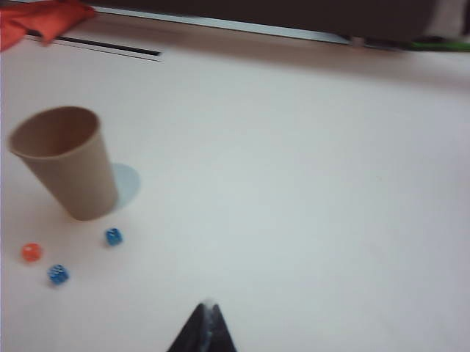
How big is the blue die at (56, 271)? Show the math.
True span ≈ 1.6 cm
Edges: (53, 265), (62, 282)
Span in pixels = √((62 - 53)² + (282 - 265)²) = 19 px
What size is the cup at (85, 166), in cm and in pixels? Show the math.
True span ≈ 10.8 cm
Edges: (36, 114), (116, 200)
Span in pixels = √((116 - 36)² + (200 - 114)²) = 117 px
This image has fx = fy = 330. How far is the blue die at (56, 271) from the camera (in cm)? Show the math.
Depth = focal length × true span / span in pixels = 330 × 1.6 / 19 = 27.8 cm
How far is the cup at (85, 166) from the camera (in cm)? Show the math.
Depth = focal length × true span / span in pixels = 330 × 10.8 / 117 = 30.5 cm
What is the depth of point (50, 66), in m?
0.566
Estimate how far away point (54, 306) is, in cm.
27.6
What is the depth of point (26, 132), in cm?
30.0
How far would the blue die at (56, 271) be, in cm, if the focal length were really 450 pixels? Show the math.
Depth = focal length × true span / span in pixels = 450 × 1.6 / 19 = 37.9 cm
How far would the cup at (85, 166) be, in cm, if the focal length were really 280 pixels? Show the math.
Depth = focal length × true span / span in pixels = 280 × 10.8 / 117 = 25.8 cm
